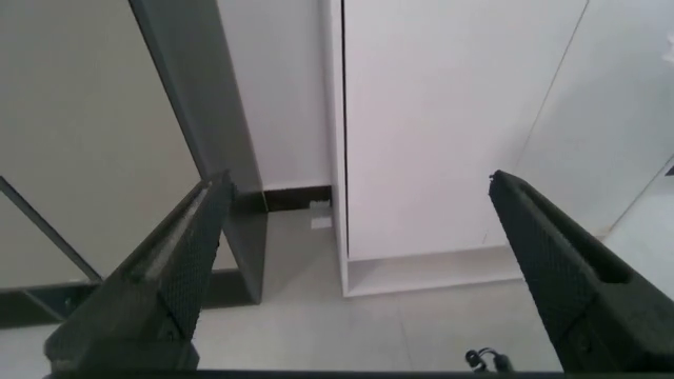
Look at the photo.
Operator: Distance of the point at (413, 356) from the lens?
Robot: approximately 0.547 meters
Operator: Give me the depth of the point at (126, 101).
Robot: approximately 0.313 meters
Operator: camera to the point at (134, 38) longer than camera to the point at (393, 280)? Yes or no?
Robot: no
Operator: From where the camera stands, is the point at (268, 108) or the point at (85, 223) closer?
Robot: the point at (85, 223)
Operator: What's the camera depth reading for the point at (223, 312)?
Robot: approximately 0.611 meters
